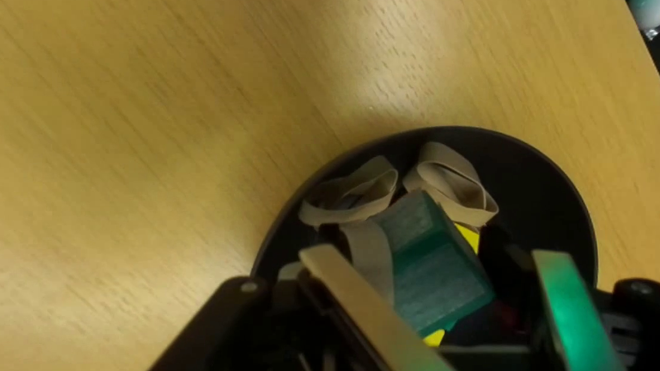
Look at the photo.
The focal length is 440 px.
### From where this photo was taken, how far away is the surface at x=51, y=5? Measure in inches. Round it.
8 inches.

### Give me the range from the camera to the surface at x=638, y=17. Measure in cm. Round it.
39 centimetres.

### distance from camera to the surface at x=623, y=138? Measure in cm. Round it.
27 centimetres.

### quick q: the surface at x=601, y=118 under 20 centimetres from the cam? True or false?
False.

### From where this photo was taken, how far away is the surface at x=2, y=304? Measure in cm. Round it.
24 centimetres.

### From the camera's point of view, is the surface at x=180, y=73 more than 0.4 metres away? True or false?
False.

